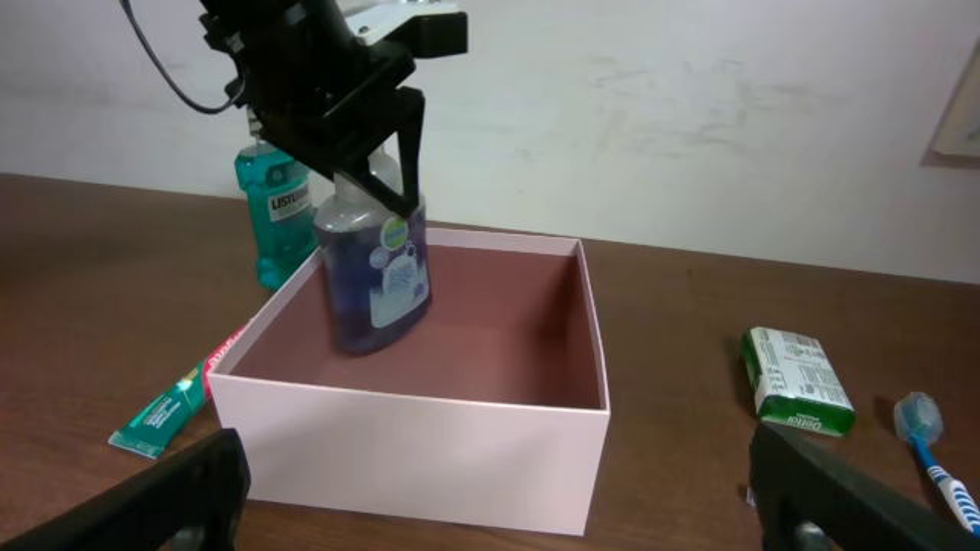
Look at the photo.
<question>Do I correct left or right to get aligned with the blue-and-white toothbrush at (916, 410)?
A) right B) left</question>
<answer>A)</answer>
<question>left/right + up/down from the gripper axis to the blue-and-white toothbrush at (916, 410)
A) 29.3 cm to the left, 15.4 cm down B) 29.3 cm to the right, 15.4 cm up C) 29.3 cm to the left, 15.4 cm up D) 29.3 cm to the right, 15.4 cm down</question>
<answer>D)</answer>
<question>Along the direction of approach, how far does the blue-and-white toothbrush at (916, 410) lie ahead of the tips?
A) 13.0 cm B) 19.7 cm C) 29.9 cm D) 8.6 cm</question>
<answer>B)</answer>
